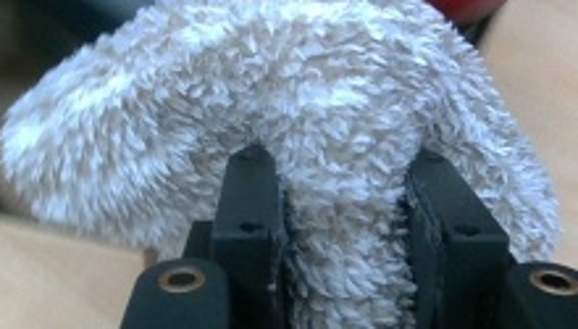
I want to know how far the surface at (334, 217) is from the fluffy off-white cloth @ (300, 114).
about 0.018 m
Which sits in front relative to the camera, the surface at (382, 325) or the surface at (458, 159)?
the surface at (382, 325)
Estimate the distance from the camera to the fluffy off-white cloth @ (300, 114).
about 0.097 m
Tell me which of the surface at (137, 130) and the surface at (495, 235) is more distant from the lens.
the surface at (137, 130)
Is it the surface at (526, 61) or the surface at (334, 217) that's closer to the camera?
the surface at (334, 217)
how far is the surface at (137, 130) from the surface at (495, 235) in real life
about 0.066 m
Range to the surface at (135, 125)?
about 0.108 m
